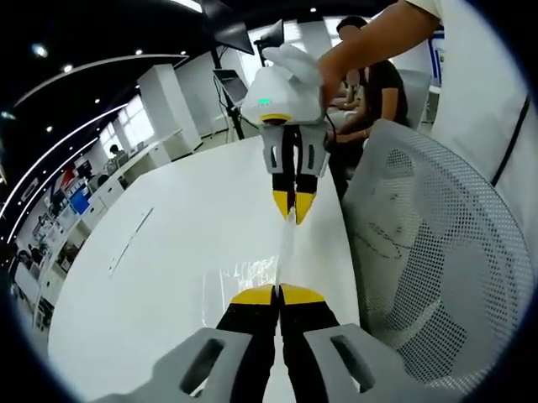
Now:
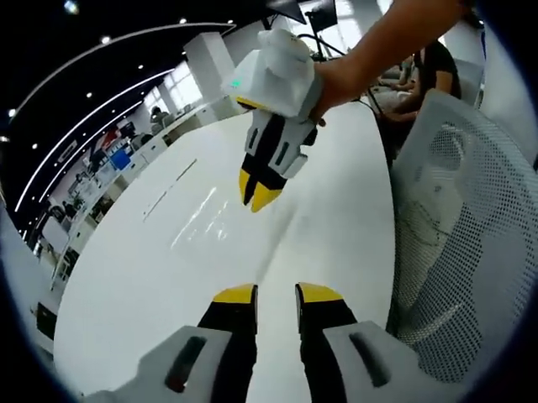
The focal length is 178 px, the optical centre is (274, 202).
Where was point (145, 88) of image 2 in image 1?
[101, 124]
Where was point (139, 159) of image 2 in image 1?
[98, 203]
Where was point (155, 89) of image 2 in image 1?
[110, 125]
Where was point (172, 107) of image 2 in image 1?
[126, 145]
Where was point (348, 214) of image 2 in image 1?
[307, 253]
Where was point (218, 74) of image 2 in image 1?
[169, 109]
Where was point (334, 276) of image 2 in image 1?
hidden
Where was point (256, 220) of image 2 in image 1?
[222, 270]
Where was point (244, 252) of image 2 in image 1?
[216, 302]
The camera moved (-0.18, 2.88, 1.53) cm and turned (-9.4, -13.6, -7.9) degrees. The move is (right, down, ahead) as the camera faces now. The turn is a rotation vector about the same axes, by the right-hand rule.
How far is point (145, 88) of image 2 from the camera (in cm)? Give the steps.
In image 1: (101, 124)
Lens distortion: too large to triangulate
Estimated depth: about 428.6 cm
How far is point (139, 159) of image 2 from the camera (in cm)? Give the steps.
In image 1: (98, 203)
Lens distortion: too large to triangulate
Estimated depth: about 184.8 cm
